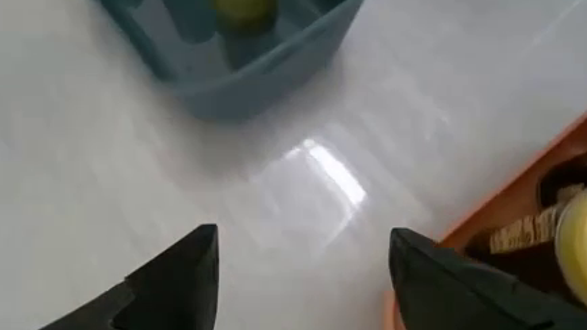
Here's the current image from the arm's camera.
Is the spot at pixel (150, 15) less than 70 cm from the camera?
Yes

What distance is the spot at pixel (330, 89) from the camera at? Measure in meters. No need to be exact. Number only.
0.30

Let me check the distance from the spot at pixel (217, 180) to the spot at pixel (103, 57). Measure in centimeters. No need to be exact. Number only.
12

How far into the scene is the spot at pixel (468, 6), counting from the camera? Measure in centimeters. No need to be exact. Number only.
31

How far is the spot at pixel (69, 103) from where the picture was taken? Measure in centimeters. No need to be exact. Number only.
29

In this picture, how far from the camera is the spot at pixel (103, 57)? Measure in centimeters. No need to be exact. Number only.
30

